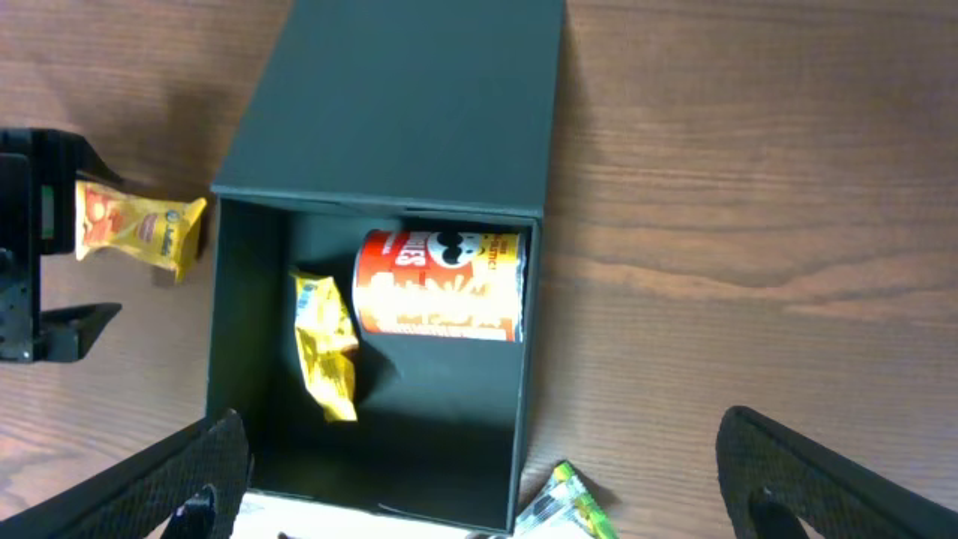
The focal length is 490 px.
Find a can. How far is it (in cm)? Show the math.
Position in the image: (437, 279)
Edge pixels: (353, 282), (521, 287)
Apparent size = sqrt((521 - 353)**2 + (287 - 282)**2) = 168 px
True size ~ 9.9 cm
Depth = focal length * true size / apparent size = 490 * 9.9 / 168 = 28.9 cm
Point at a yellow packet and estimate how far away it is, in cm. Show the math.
Position in the image: (324, 324)
Edge pixels: (323, 277), (330, 419)
Apparent size = sqrt((330 - 323)**2 + (419 - 277)**2) = 142 px
True size ~ 10.5 cm
Depth = focal length * true size / apparent size = 490 * 10.5 / 142 = 36.2 cm
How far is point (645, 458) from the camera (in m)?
0.335
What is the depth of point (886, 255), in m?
0.311
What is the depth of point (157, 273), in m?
0.388
